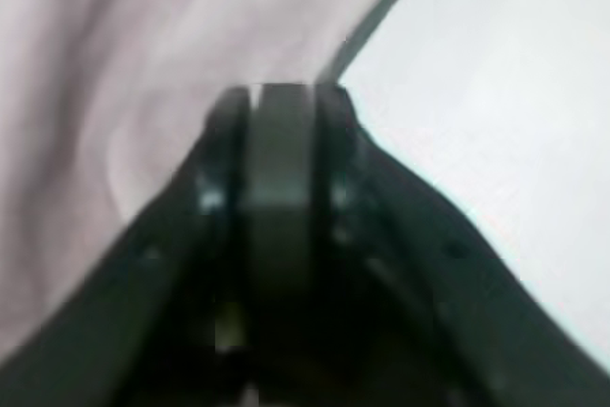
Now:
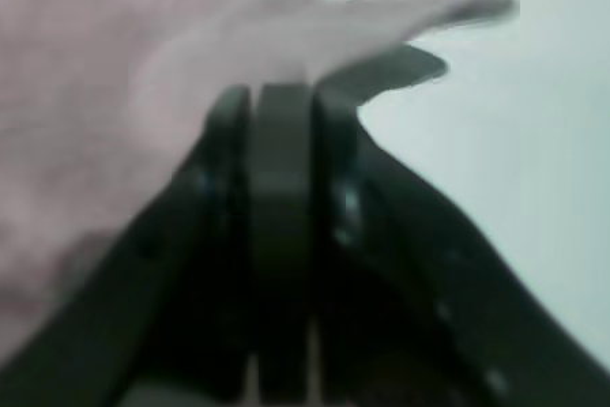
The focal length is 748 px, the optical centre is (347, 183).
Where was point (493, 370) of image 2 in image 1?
on the gripper
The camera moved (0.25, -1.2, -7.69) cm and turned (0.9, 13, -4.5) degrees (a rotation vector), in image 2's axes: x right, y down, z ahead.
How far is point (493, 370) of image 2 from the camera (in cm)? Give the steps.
Match in image 1: it moves with the camera, so can't triangulate
Depth ~ 6.5 cm
